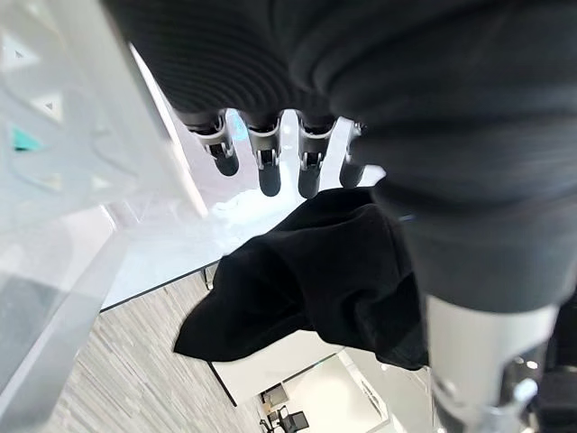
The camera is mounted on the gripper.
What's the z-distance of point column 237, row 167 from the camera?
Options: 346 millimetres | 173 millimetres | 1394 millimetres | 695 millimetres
173 millimetres
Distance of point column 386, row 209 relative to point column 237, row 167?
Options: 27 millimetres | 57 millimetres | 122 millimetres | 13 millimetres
122 millimetres
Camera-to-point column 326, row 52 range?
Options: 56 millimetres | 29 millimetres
56 millimetres
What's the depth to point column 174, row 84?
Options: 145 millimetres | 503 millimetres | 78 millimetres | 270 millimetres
78 millimetres
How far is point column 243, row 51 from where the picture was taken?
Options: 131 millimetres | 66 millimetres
66 millimetres
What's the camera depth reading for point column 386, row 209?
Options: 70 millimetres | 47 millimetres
70 millimetres
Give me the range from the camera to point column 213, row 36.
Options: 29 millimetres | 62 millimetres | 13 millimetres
62 millimetres
